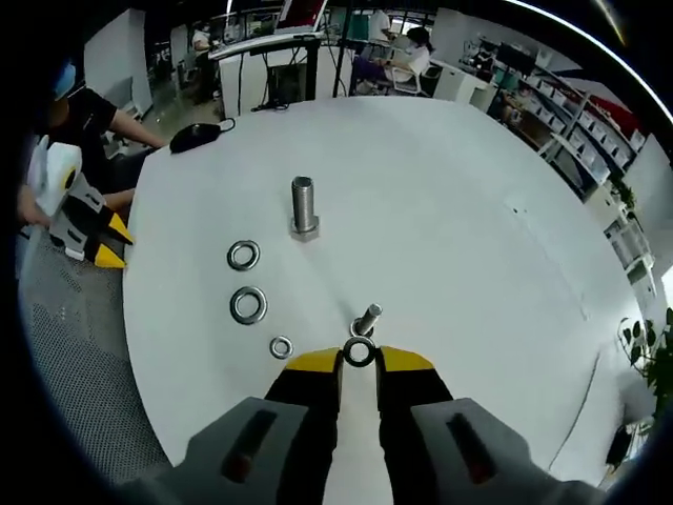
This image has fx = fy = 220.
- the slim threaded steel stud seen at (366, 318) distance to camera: 141 mm.
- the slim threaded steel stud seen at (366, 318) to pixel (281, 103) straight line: 497 mm.
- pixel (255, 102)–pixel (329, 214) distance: 2079 mm.
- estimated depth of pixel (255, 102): 1588 mm.
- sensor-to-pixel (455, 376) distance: 164 mm.
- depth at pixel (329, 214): 249 mm.
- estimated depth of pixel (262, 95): 1550 mm.
